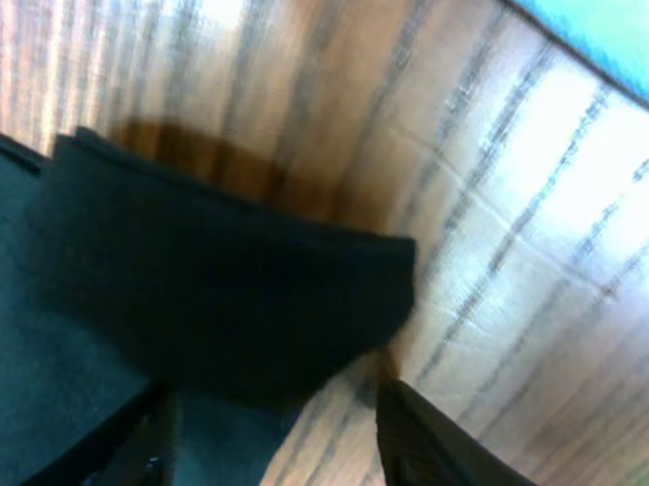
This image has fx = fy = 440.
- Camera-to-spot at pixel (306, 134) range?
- 0.073m
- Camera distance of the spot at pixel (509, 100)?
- 0.071m
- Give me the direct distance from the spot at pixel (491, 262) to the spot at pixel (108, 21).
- 0.077m
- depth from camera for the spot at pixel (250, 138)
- 0.074m
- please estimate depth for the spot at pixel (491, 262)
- 0.084m
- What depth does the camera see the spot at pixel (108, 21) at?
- 0.066m
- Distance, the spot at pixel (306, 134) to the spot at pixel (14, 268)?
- 0.068m
